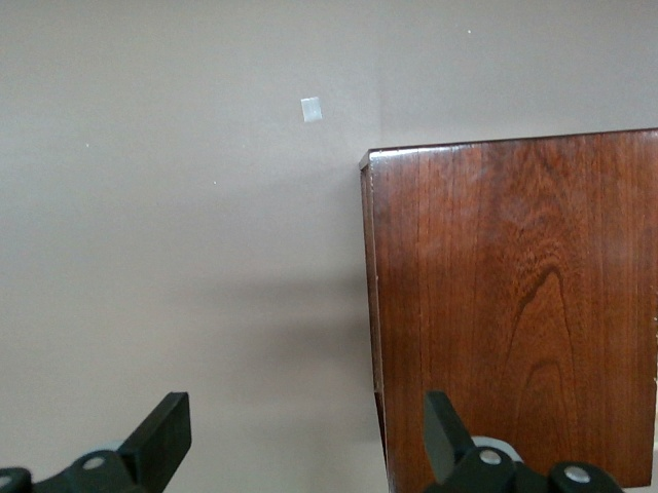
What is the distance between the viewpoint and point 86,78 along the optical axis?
53.3 centimetres

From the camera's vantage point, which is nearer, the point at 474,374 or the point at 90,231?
the point at 474,374

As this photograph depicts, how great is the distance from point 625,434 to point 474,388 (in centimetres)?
15.5

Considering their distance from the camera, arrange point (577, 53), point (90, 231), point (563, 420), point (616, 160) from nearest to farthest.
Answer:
point (616, 160) → point (563, 420) → point (577, 53) → point (90, 231)

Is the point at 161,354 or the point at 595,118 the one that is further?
the point at 161,354

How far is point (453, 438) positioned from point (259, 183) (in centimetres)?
48.1

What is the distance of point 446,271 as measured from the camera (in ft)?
1.171

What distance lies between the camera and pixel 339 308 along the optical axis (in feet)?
1.900

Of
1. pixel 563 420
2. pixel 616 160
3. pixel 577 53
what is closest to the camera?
pixel 616 160

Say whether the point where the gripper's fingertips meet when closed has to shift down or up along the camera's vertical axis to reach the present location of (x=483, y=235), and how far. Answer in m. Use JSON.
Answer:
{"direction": "up", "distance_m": 0.076}

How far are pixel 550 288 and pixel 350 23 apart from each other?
406 millimetres

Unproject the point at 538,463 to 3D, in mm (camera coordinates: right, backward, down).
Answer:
(202, -388, 209)

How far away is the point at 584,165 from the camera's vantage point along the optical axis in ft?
1.113

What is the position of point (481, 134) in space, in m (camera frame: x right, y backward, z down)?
(0.202, -0.536, -0.158)

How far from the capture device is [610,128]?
1.738ft

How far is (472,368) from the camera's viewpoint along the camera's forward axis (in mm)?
372

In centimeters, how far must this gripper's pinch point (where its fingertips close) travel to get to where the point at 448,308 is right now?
23.0

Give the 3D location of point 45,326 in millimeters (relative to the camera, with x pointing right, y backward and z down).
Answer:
(-429, -591, 113)

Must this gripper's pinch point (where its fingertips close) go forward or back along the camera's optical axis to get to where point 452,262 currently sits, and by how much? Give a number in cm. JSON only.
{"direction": "forward", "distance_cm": 19.1}

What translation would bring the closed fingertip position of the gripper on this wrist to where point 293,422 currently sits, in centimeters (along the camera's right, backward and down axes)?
(-4.9, -44.6, 20.2)

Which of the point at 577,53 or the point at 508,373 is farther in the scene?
the point at 577,53

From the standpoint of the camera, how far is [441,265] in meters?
0.356

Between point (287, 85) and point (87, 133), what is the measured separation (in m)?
0.283

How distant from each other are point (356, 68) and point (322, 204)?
0.611 ft

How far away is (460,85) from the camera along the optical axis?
526 mm

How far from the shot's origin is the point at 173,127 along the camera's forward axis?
0.542m

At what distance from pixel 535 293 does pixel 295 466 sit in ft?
1.533
